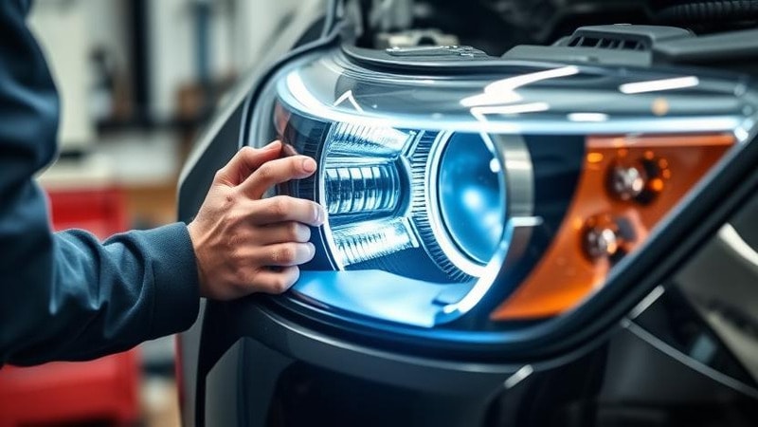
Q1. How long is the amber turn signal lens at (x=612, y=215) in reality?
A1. about 0.24 m

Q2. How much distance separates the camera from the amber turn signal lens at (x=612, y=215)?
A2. about 1.28 m

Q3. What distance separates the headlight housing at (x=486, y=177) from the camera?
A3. about 1.35 m

